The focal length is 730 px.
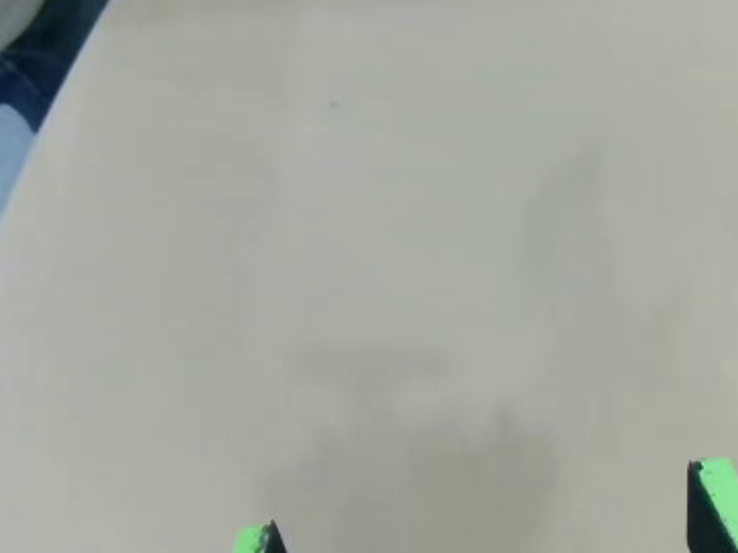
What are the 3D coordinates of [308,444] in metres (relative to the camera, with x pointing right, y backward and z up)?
(-0.036, -0.412, -0.095)

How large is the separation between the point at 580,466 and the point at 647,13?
29.7 centimetres

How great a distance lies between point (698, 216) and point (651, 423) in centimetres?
13.1

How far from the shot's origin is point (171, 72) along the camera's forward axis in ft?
1.493

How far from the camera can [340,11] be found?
17.91 inches

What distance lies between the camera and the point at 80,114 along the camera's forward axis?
456 mm

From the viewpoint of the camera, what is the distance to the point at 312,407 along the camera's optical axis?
415 millimetres

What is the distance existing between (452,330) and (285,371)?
0.099 metres

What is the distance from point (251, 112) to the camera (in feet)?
1.465

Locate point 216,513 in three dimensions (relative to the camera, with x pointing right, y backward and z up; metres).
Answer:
(-0.091, -0.408, -0.137)

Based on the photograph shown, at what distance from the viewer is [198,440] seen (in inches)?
16.38

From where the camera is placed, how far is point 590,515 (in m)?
0.394

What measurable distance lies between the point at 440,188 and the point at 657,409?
0.184 meters

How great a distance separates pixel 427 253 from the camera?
42.6cm

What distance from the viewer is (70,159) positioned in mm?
452

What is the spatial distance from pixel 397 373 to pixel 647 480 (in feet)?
0.526

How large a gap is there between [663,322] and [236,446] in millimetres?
262

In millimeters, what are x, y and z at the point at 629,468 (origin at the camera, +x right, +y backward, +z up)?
(150, -397, -112)
